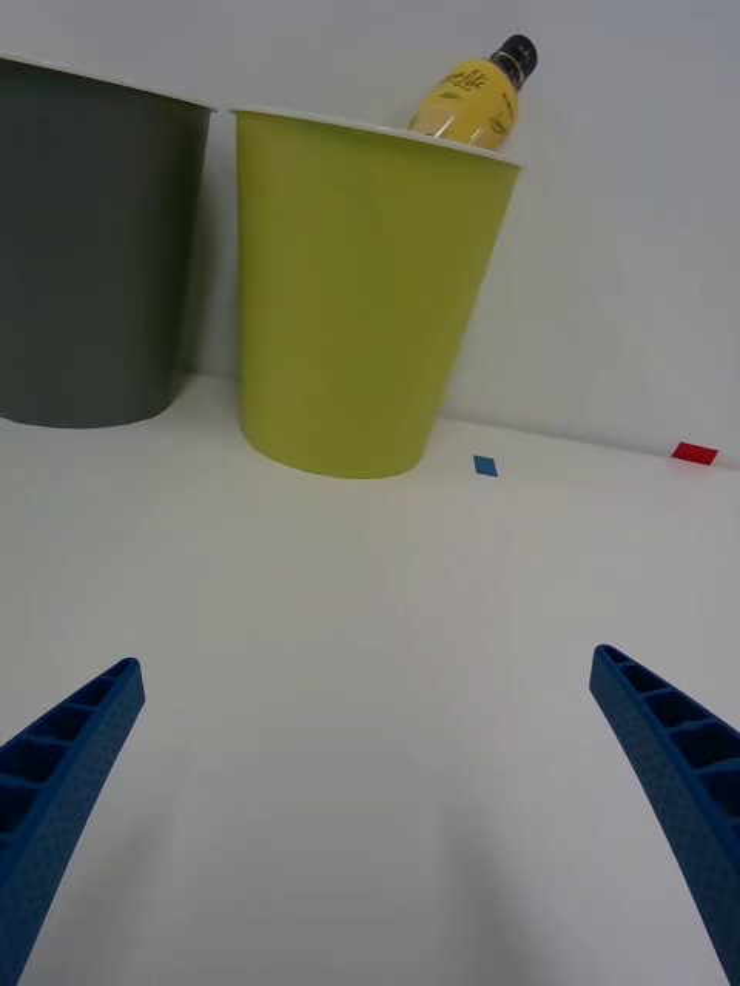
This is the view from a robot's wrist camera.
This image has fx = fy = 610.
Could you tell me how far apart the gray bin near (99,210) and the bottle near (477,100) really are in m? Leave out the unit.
0.269

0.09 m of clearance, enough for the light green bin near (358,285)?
No

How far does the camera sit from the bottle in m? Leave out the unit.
0.423

